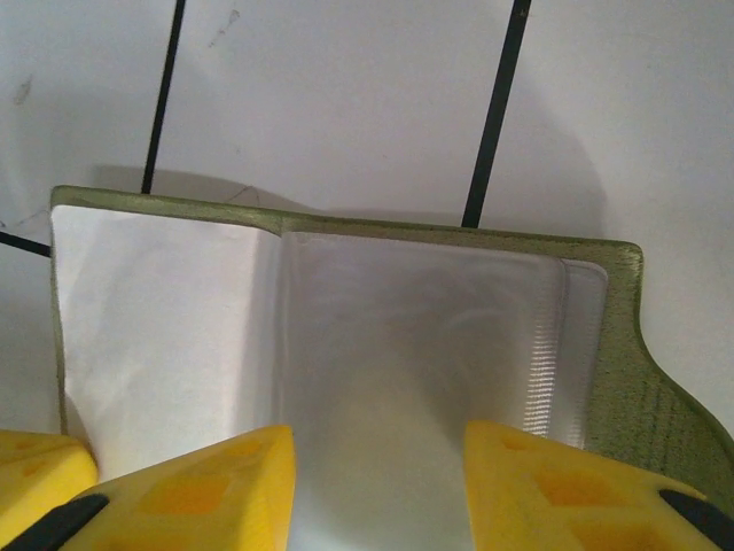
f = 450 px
Which has the larger depth value, the spot at x=696, y=479 or the spot at x=138, y=247? Tell me briefly. Farther: the spot at x=138, y=247
Let me know the depth of the spot at x=241, y=148. [cm] Tell me briefly. About 12.8 cm.
closest to cam between the spot at x=365, y=41 and the spot at x=733, y=276? Tell me briefly. The spot at x=733, y=276, by the look of it.
How far is the spot at x=255, y=207 located from the spot at x=393, y=88, in cm? Tell me briefly. That's roughly 4.9 cm.
